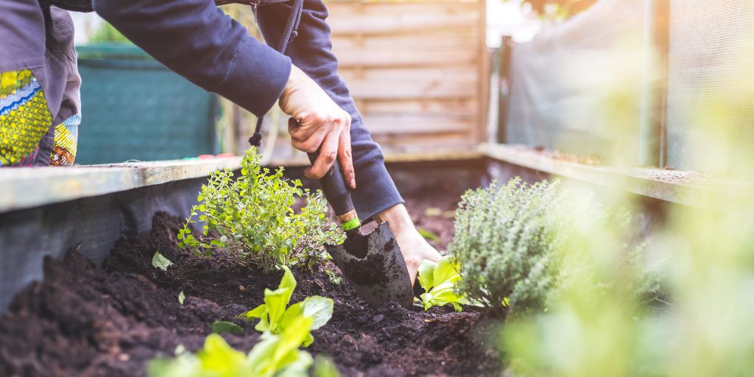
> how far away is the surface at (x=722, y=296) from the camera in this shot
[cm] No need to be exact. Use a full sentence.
The photo places the surface at (x=722, y=296) at a depth of 60 cm.
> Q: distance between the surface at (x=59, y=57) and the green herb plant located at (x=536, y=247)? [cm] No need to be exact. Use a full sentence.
The actual distance between the surface at (x=59, y=57) and the green herb plant located at (x=536, y=247) is close to 69 cm.
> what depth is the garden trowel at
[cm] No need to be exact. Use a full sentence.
By my estimate, the garden trowel is 107 cm from the camera.
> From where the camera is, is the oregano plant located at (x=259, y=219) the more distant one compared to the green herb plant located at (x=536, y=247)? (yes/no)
Yes
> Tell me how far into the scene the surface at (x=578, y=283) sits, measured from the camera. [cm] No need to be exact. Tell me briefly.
The depth of the surface at (x=578, y=283) is 82 cm.
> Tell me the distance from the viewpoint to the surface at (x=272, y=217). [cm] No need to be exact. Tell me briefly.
The depth of the surface at (x=272, y=217) is 107 cm.
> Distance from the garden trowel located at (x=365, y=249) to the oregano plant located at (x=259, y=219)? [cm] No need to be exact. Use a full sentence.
As the crow flies, the oregano plant located at (x=259, y=219) to the garden trowel located at (x=365, y=249) is 15 cm.
